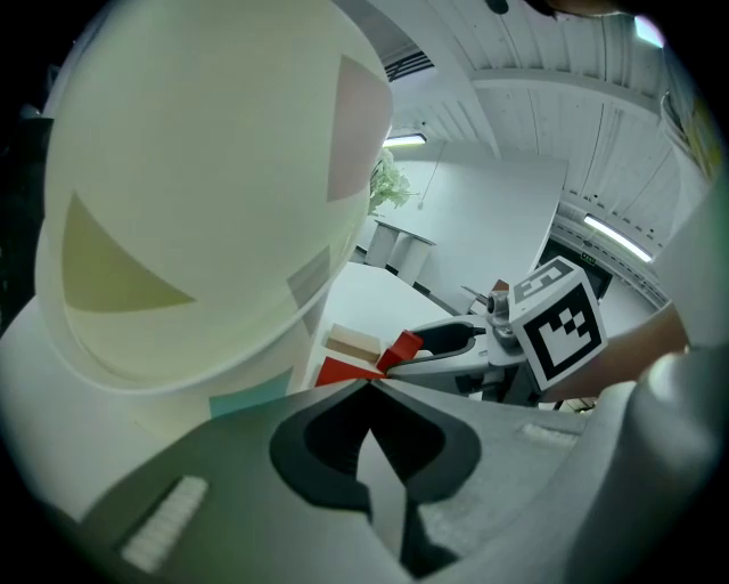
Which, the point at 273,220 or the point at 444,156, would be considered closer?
the point at 273,220

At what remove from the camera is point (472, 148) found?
190.3 centimetres

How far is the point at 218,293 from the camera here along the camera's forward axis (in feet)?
0.105

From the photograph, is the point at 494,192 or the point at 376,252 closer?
the point at 494,192

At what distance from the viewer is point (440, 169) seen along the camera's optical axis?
2274mm

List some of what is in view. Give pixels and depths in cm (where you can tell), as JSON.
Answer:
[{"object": "container", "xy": [195, 207]}, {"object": "flat red block", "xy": [340, 371], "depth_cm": 14.2}]

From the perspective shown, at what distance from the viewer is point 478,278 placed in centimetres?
205.4

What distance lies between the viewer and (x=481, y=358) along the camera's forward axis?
118 mm

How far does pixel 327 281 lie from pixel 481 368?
0.129 metres

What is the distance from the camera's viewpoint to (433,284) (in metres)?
2.488

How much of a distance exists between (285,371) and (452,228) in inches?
107.21

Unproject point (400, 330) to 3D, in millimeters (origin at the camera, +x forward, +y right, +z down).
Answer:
(279, 56, 60)

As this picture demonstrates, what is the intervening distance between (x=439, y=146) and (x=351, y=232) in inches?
137.31

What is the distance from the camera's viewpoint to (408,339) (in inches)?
8.10

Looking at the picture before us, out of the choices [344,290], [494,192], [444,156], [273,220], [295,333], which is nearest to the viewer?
[273,220]

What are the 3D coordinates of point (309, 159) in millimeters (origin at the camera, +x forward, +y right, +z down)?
(33, -14, -32)

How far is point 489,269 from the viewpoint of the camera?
1.960m

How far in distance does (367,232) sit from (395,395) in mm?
3491
